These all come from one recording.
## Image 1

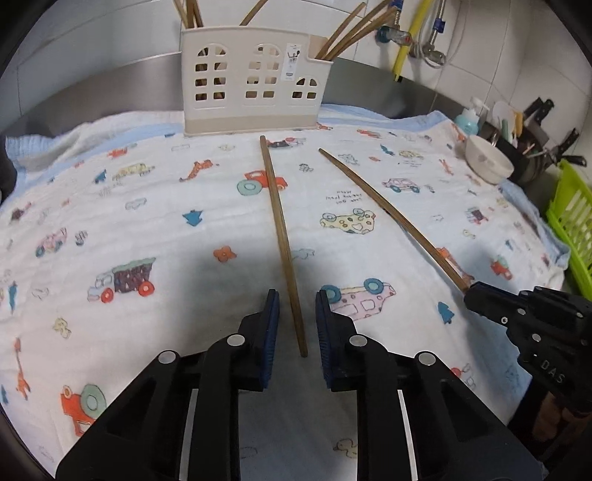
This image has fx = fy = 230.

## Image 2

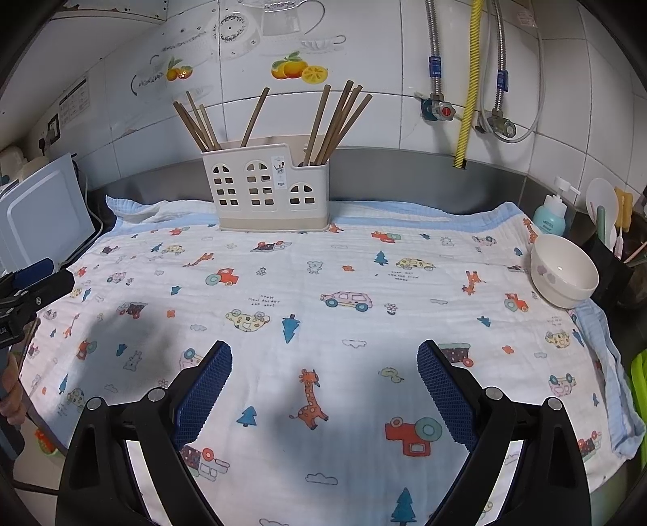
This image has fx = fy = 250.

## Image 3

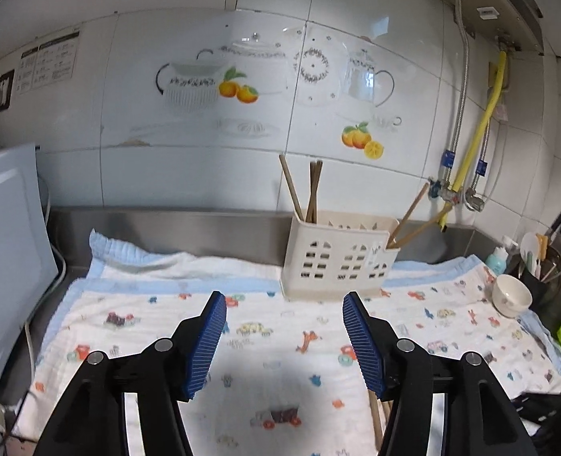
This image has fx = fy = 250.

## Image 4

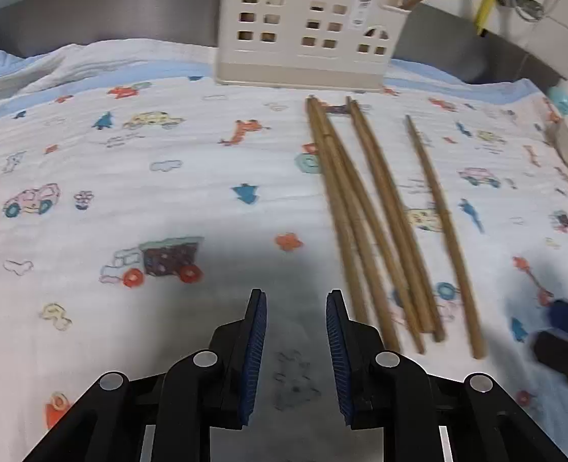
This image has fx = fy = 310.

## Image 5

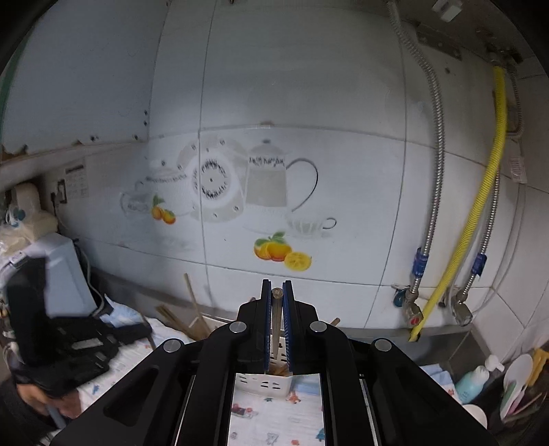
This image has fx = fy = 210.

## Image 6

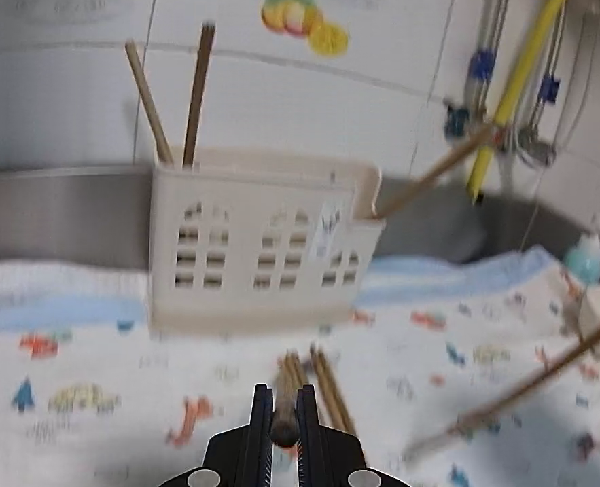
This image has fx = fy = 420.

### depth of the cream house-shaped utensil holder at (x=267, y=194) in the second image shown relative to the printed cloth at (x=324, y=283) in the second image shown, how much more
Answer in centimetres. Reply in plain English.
The additional distance from the camera to the cream house-shaped utensil holder at (x=267, y=194) in the second image shown, beyond the printed cloth at (x=324, y=283) in the second image shown, is 6 centimetres.

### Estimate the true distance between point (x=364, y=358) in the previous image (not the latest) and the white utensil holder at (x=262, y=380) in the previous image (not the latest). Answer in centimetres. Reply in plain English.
Going straight from point (x=364, y=358) in the previous image (not the latest) to the white utensil holder at (x=262, y=380) in the previous image (not the latest) covers 32 centimetres.

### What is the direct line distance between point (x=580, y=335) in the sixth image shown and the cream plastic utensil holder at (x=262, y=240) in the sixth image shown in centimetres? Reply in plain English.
The distance of point (x=580, y=335) in the sixth image shown from the cream plastic utensil holder at (x=262, y=240) in the sixth image shown is about 45 centimetres.

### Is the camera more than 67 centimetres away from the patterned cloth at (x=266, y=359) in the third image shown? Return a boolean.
False

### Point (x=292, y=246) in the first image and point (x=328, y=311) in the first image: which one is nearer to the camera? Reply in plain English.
Of point (x=328, y=311) in the first image and point (x=292, y=246) in the first image, the one nearer the lens is point (x=328, y=311) in the first image.

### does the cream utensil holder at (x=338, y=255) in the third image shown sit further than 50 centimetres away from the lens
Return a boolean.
False

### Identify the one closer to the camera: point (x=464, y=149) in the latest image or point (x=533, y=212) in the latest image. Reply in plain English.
Of point (x=464, y=149) in the latest image and point (x=533, y=212) in the latest image, nearest the camera position is point (x=464, y=149) in the latest image.

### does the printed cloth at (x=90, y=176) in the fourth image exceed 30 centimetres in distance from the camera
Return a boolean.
False

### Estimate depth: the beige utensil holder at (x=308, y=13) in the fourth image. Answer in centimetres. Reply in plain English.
The distance between the camera and the beige utensil holder at (x=308, y=13) in the fourth image comes out to 23 centimetres.

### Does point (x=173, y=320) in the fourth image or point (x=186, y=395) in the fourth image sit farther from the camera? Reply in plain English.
Of point (x=173, y=320) in the fourth image and point (x=186, y=395) in the fourth image, the one with the larger depth is point (x=173, y=320) in the fourth image.

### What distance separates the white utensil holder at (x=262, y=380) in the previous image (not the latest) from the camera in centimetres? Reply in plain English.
The white utensil holder at (x=262, y=380) in the previous image (not the latest) is at a depth of 30 centimetres.

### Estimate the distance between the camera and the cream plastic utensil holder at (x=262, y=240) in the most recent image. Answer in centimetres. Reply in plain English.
The estimated depth of the cream plastic utensil holder at (x=262, y=240) in the most recent image from the camera is 31 centimetres.

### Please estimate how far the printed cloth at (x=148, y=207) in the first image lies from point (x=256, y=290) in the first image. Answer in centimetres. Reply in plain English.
A string stretched from the printed cloth at (x=148, y=207) in the first image to point (x=256, y=290) in the first image would measure 12 centimetres.

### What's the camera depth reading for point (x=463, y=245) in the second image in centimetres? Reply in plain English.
By my estimate, point (x=463, y=245) in the second image is 35 centimetres from the camera.

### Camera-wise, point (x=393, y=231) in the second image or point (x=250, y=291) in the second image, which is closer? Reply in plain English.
When point (x=393, y=231) in the second image and point (x=250, y=291) in the second image are compared by distance to the camera, the closer is point (x=250, y=291) in the second image.

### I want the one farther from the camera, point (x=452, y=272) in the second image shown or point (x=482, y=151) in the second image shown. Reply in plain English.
Looking at point (x=452, y=272) in the second image shown and point (x=482, y=151) in the second image shown, the one further back is point (x=482, y=151) in the second image shown.

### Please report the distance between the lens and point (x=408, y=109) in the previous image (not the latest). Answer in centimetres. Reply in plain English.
The distance between the camera and point (x=408, y=109) in the previous image (not the latest) comes out to 23 centimetres.

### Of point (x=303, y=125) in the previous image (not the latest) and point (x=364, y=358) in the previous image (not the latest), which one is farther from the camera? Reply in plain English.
Depth comparison of point (x=364, y=358) in the previous image (not the latest) and point (x=303, y=125) in the previous image (not the latest): the farther is point (x=303, y=125) in the previous image (not the latest).

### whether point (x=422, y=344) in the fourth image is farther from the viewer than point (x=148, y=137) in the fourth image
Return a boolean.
False

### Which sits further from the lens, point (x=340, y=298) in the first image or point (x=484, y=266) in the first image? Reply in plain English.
Between point (x=484, y=266) in the first image and point (x=340, y=298) in the first image, the one lying at greater depth is point (x=484, y=266) in the first image.

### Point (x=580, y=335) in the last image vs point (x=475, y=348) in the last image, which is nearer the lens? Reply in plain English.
Measured from the camera, the closer of point (x=580, y=335) in the last image and point (x=475, y=348) in the last image is point (x=475, y=348) in the last image.

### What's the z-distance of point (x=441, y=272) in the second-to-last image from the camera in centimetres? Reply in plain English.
The z-distance from the camera to point (x=441, y=272) in the second-to-last image is 30 centimetres.

